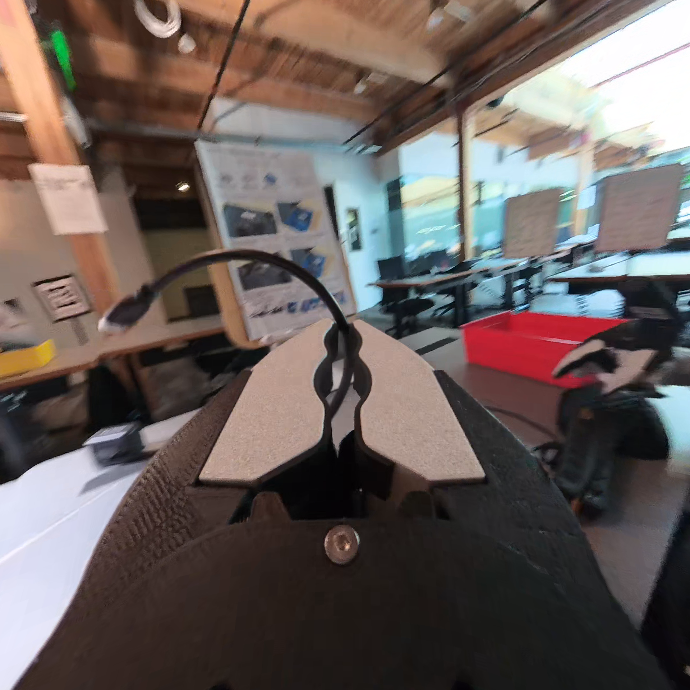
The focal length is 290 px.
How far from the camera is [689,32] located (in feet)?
10.980

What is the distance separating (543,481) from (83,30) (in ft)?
15.823

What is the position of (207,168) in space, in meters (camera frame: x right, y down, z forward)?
(-0.297, -0.382, 0.625)

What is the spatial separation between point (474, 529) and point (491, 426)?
0.029 meters

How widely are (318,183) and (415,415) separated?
0.822 metres

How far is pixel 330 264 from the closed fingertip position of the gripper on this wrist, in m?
0.647

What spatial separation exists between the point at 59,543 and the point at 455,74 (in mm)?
5868

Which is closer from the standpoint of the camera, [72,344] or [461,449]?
[461,449]

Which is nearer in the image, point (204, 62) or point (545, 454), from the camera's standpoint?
point (545, 454)

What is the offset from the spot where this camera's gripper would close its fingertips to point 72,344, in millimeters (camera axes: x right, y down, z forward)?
(-3543, -2, 3620)

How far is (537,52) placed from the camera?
3484 millimetres

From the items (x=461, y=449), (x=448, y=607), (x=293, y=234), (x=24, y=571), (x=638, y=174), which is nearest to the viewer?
(x=448, y=607)

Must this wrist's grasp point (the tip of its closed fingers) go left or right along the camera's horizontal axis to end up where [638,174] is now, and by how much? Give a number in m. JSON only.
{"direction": "right", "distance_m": 1.213}

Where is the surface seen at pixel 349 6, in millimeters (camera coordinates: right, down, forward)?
(42, -3466, 2962)

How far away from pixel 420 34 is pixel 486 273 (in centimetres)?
300.8

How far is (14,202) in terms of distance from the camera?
14.910ft

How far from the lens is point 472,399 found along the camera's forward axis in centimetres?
8.4

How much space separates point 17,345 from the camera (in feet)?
4.997

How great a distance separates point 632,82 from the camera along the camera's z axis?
413.1cm

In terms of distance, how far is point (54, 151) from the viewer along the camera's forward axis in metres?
1.980

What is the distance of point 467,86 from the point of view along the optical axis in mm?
4128

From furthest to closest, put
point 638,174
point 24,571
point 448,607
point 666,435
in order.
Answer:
1. point 638,174
2. point 666,435
3. point 24,571
4. point 448,607

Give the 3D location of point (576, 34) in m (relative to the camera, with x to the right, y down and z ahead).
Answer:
(2.531, -3.385, 3.158)

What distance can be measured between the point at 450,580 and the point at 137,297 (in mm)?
158

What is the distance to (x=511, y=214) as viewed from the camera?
5.156ft

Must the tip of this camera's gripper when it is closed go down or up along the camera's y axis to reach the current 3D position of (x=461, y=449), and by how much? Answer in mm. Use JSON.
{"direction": "down", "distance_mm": 35}

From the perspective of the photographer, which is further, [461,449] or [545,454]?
[545,454]
